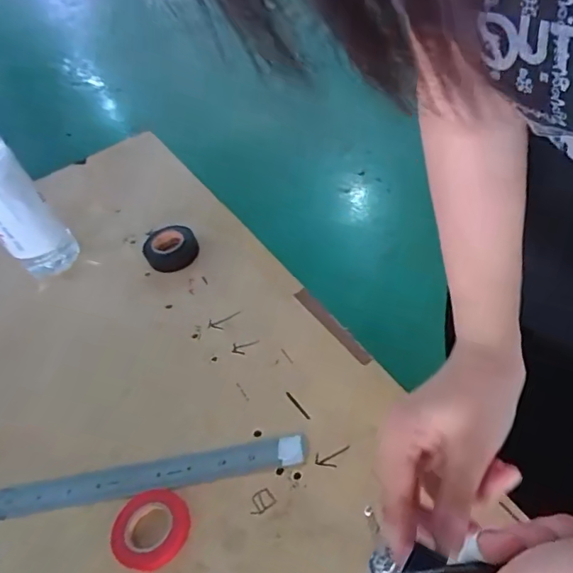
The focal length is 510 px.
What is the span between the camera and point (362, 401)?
44.8cm

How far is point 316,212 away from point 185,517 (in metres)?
0.409

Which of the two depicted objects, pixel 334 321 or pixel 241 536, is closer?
pixel 241 536

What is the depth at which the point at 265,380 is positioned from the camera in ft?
1.603

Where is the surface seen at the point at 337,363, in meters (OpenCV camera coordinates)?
(0.051, 0.074, 0.481)

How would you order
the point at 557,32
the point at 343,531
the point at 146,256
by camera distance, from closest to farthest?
the point at 557,32 < the point at 343,531 < the point at 146,256

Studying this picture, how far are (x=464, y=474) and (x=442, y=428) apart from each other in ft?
0.089

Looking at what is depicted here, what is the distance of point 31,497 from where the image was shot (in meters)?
0.469

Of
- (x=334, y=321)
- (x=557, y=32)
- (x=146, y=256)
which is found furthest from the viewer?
(x=146, y=256)

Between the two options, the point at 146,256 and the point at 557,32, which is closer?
the point at 557,32

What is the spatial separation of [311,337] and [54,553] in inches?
10.53

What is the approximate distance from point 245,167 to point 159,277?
242mm

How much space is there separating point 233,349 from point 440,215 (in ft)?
0.830

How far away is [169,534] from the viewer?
1.345 feet

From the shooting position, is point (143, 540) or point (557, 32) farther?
point (143, 540)

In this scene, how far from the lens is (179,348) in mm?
536

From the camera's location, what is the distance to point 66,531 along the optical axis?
1.407 ft

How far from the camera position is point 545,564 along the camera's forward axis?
18.3cm

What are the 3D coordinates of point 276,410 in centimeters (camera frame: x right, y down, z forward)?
(-0.6, 11.2, 46.5)

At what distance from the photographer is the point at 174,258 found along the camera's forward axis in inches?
24.41

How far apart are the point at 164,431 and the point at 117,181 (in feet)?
1.391

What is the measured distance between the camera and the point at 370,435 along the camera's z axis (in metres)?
0.427

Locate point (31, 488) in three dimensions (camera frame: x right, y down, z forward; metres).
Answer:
(-0.213, 0.175, 0.475)
